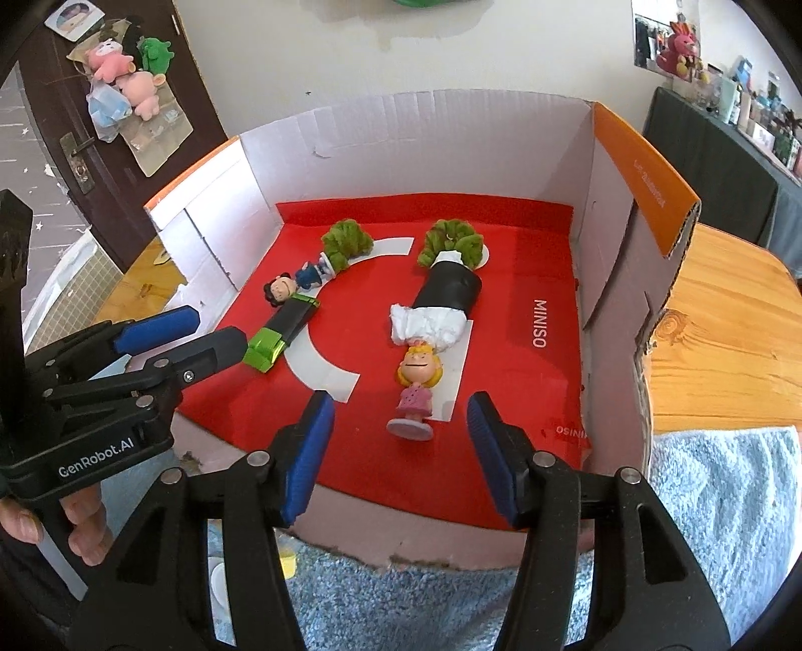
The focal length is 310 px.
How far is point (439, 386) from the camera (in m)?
0.15
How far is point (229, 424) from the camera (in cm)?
15.8
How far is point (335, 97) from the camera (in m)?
0.96
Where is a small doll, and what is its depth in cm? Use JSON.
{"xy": [419, 371], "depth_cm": 14.5}
